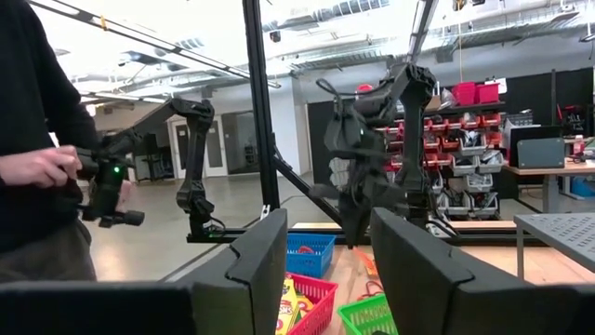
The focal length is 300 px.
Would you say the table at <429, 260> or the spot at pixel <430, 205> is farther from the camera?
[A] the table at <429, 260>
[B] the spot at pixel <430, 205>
B
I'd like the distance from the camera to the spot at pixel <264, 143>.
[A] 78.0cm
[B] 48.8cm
A
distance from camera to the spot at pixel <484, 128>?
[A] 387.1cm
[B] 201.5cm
B
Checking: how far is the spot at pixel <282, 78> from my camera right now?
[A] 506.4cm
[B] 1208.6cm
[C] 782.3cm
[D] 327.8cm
A
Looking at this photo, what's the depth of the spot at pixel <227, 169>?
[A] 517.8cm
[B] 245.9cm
A
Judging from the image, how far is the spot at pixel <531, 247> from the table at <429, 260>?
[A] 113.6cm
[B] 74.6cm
B
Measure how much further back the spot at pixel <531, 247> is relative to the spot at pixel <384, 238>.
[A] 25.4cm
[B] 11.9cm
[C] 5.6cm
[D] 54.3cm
D
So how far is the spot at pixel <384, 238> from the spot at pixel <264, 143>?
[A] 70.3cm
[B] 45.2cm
A
